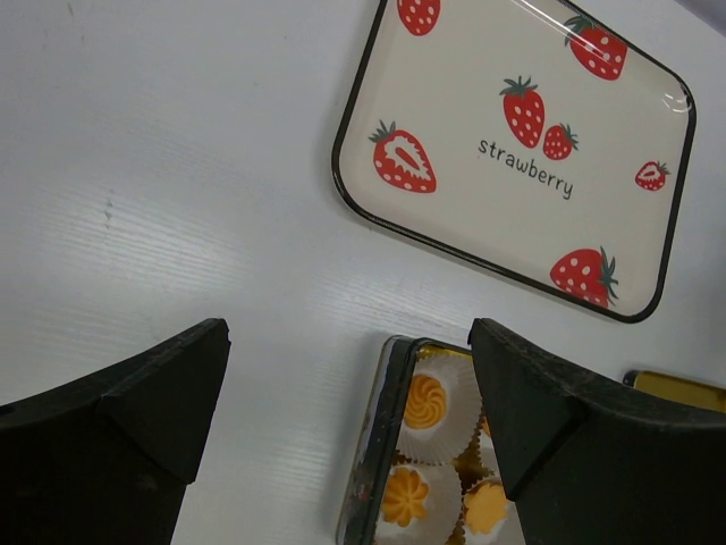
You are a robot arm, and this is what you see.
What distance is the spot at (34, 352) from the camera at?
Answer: approx. 10.6 inches
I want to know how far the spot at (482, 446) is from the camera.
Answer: approx. 13.5 inches
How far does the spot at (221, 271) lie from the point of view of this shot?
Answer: approx. 12.2 inches
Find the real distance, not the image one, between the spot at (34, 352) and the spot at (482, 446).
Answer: approx. 12.4 inches
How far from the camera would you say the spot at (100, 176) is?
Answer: approx. 11.2 inches
